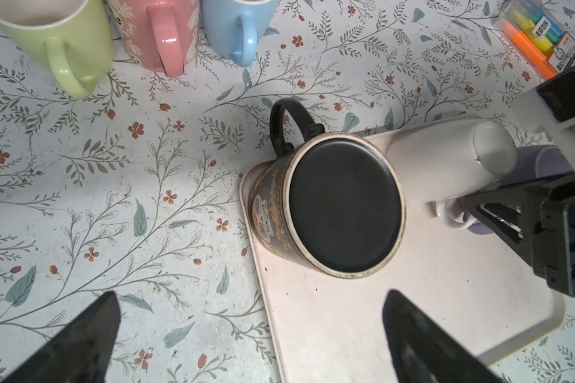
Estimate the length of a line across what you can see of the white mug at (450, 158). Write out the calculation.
Actual size: about 11.4 cm
Endpoints: (415, 202), (482, 120)
Size in pixels = sqrt((482 - 415)^2 + (202 - 120)^2) = 106 px
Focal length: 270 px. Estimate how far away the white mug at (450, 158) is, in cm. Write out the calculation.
Distance from the camera = focal length * actual size / size in pixels = 270 * 11.4 / 106 = 29.0 cm
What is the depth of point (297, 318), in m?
0.278
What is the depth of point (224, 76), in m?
0.330
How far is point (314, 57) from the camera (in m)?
0.364
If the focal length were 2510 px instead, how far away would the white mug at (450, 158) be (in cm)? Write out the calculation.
Distance from the camera = focal length * actual size / size in pixels = 2510 * 11.4 / 106 = 269.9 cm
